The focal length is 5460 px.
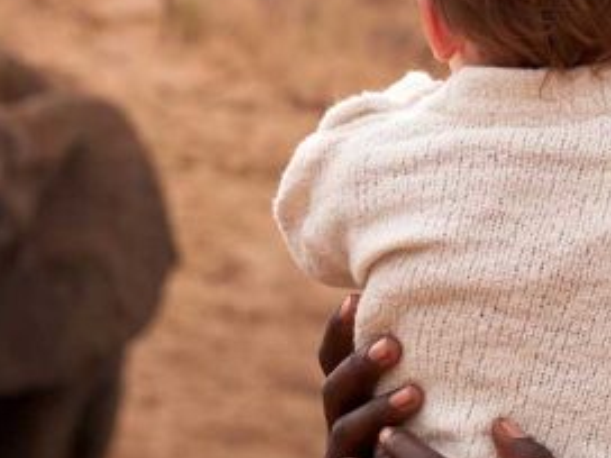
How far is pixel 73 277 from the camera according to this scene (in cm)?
1215

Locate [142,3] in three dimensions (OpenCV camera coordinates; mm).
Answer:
(-847, -1175, 28416)

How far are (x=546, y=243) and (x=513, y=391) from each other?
126 mm

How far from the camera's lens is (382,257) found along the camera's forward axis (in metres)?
4.13

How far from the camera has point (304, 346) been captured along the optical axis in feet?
66.2

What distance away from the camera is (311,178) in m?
4.31

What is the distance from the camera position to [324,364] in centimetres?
444

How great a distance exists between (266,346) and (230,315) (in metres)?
0.66

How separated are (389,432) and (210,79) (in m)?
22.6

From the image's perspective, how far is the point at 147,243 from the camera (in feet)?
41.8

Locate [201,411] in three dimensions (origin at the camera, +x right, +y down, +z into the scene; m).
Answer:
(-0.35, 0.62, 18.38)

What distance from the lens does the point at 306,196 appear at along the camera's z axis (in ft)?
14.3

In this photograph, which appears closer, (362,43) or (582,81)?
(582,81)

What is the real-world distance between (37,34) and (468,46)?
76.2 feet

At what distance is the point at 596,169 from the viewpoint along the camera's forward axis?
156 inches

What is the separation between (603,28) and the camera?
12.8 ft

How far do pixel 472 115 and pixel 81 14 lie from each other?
24.0m

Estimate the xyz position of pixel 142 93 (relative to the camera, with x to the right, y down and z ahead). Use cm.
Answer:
(-77, -64, 2577)

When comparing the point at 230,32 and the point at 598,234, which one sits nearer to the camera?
the point at 598,234

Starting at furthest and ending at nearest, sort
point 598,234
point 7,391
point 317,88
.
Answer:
1. point 317,88
2. point 7,391
3. point 598,234

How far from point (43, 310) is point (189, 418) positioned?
6.33 metres

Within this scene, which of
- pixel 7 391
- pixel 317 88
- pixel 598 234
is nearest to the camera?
pixel 598 234
